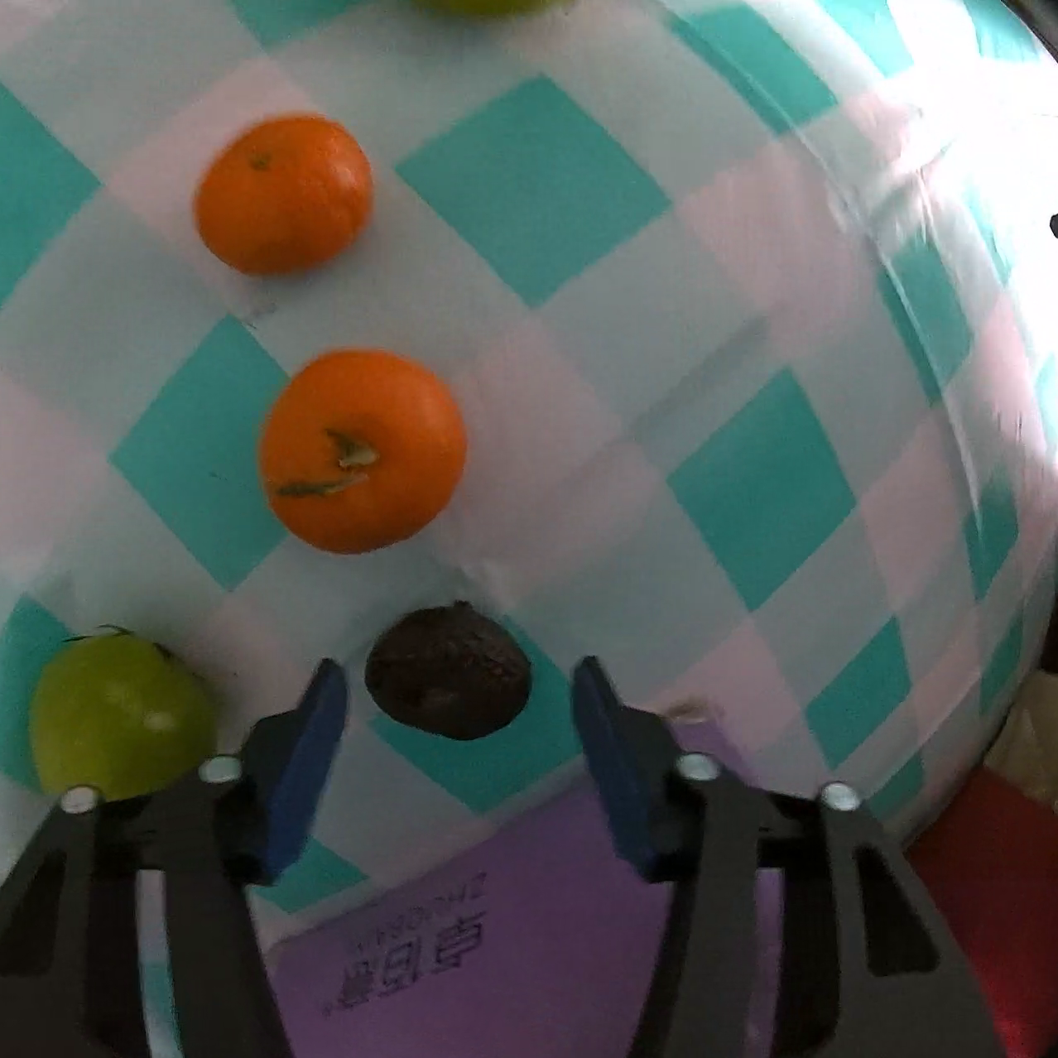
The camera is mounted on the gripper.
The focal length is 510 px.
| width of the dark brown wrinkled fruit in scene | 3.6 centimeters |
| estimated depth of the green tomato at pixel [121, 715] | 10.3 centimeters |
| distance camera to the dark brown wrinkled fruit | 11.4 centimeters |
